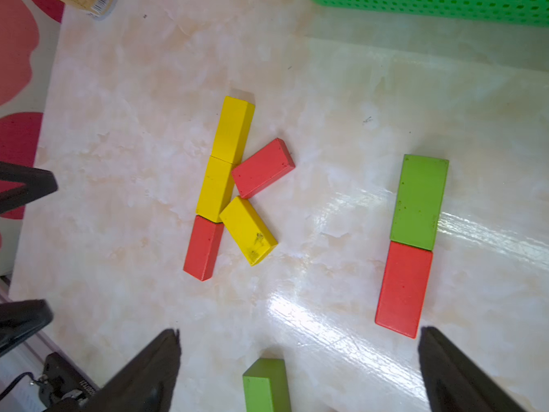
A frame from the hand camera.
How far do the arm's fingertips sit from the red block at [405, 288]? Give it in inches.
Answer: 5.2 inches
What's the left-right separation from the fingertips to the green block at [420, 203]? Give it in inches.
Answer: 3.4 inches to the right
how far forward must the claw go to be level with the green block at [420, 203]
Give it in inches.
Answer: 4.3 inches
